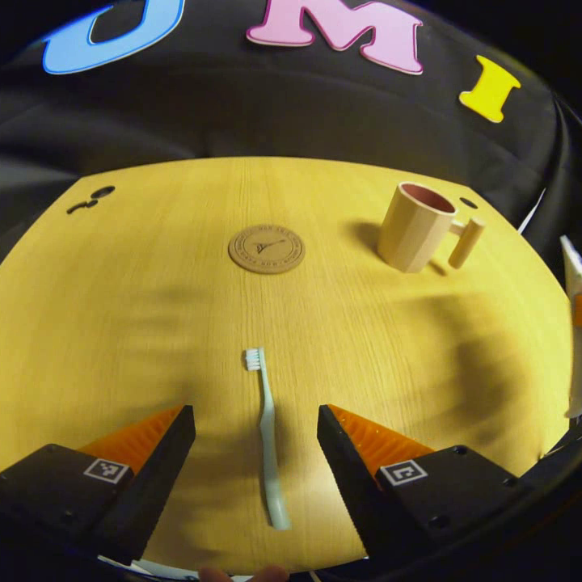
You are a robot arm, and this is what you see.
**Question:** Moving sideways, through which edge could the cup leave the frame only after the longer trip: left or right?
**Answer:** left

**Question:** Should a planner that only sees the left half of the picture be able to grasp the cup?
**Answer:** no

